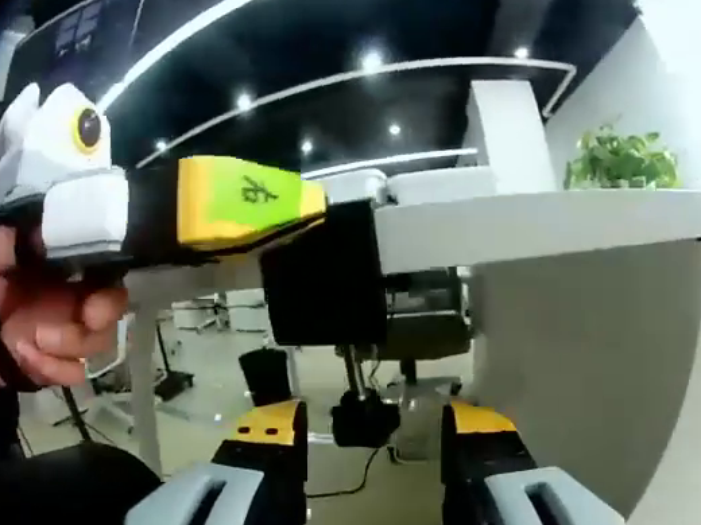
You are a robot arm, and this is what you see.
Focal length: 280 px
Query: Which is farther from the spot the photo was taken from, the point at (x=251, y=66) or the point at (x=198, y=205)?
Result: I'd go with the point at (x=251, y=66).
Query: Which is further into the scene, the point at (x=483, y=41) or the point at (x=511, y=452)?
Result: Looks like the point at (x=483, y=41).
Query: Tell me the distance between the camera and the point at (x=166, y=151). [cm]
Result: Approximately 365 centimeters.
